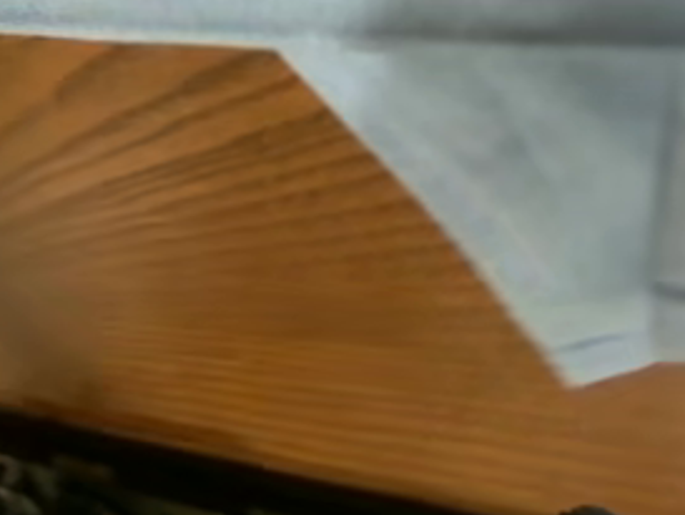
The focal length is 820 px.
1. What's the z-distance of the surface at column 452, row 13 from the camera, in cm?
17.4 centimetres
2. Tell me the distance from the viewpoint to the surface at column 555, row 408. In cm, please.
24.2 centimetres
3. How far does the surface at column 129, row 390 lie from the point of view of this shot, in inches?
14.3 inches
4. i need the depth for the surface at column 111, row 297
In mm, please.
316 millimetres
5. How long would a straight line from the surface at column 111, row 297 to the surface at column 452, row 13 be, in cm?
19.5 centimetres
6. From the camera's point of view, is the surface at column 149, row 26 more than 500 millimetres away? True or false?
false
